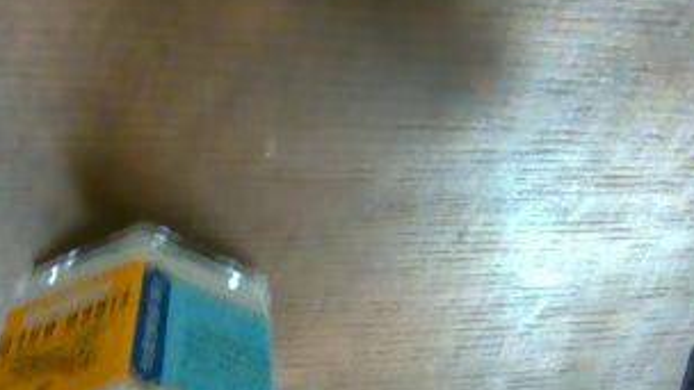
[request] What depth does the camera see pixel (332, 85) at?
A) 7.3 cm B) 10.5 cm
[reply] B) 10.5 cm
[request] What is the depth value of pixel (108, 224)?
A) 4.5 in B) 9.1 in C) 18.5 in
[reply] A) 4.5 in
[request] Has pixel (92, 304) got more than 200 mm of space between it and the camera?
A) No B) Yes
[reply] A) No
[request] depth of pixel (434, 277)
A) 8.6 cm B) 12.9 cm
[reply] B) 12.9 cm
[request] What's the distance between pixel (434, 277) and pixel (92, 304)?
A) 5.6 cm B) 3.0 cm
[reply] A) 5.6 cm
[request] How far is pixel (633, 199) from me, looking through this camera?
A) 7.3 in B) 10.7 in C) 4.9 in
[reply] C) 4.9 in
